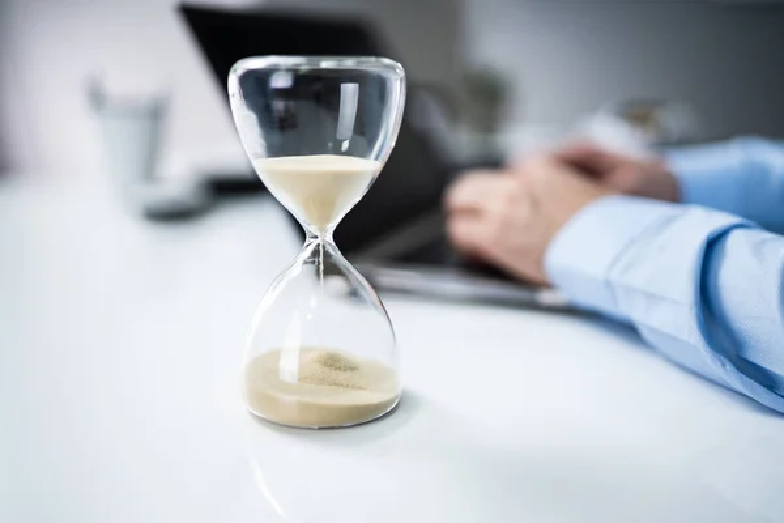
- please estimate depth for the shirt cuff seen at <600, 247>
- 0.719 metres.
